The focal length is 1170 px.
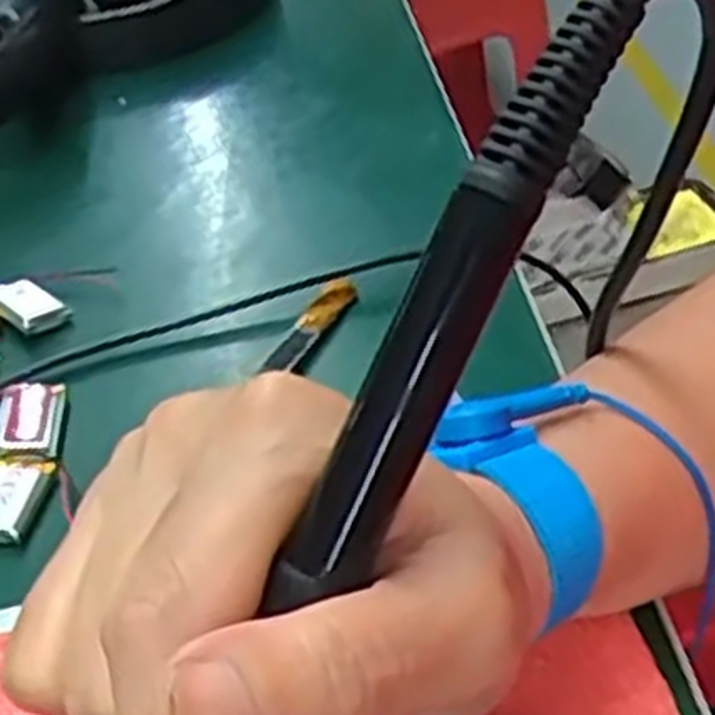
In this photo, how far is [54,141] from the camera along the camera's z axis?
21.40 inches

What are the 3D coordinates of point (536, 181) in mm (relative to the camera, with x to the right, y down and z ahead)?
(25, -25, 168)

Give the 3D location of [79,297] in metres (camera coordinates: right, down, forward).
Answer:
(-0.101, -0.021, 0.430)

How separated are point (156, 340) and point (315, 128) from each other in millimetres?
153

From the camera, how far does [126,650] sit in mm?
161

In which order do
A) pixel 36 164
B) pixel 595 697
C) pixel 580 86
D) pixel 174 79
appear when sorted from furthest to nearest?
pixel 174 79, pixel 36 164, pixel 595 697, pixel 580 86

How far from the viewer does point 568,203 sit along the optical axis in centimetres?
61.3

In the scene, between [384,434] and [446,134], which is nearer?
[384,434]

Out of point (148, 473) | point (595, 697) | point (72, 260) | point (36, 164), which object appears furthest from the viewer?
point (36, 164)

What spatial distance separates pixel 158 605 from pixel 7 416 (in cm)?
23.6

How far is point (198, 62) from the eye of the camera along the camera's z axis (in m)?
0.600

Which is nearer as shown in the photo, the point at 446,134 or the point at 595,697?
the point at 595,697

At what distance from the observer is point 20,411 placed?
38.3cm

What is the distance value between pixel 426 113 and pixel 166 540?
382 mm

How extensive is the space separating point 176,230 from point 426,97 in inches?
5.39

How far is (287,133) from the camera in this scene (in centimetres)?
51.6

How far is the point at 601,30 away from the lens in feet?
0.548

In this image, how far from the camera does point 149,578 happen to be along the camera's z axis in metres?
0.166

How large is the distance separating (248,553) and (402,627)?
0.025 meters

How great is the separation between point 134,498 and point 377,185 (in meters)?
0.307

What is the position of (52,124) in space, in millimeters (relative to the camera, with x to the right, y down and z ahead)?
(-140, -106, 550)

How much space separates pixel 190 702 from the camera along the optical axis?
14.3 cm
